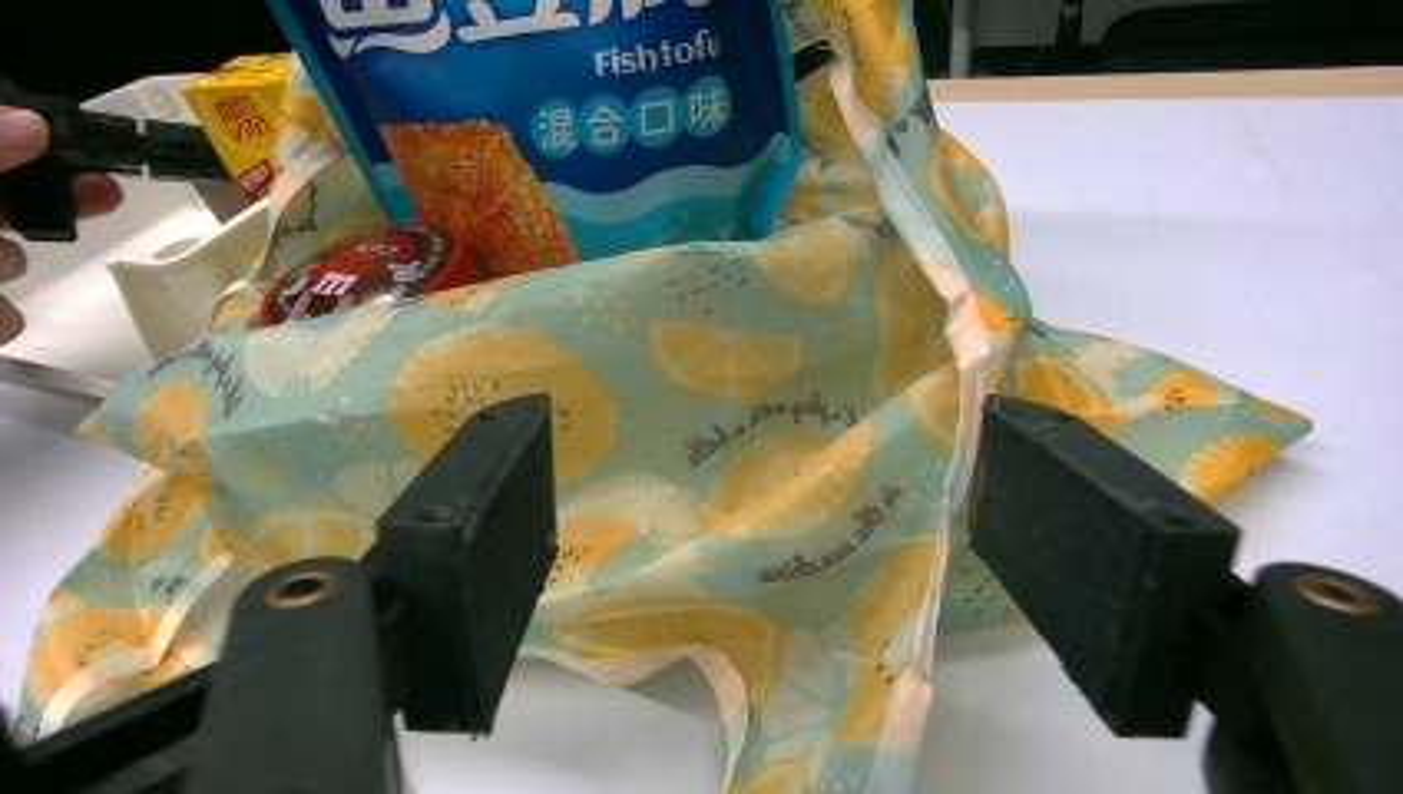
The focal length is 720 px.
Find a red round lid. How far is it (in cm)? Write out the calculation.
Location: (355, 276)
Opposite edges: (269, 287), (466, 245)
Size in the image = √((466 − 269)² + (287 − 245)²) = 201 px
Real size ≈ 6.3 cm
Distance from the camera = focal length × real size / size in the image = 720 × 6.3 / 201 = 22.6 cm
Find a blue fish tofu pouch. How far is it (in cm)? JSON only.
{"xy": [564, 114], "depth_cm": 20.7}
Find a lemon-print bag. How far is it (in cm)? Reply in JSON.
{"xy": [746, 481], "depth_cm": 16.7}
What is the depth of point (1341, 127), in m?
0.328
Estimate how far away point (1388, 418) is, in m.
0.209
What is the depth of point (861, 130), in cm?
17.3
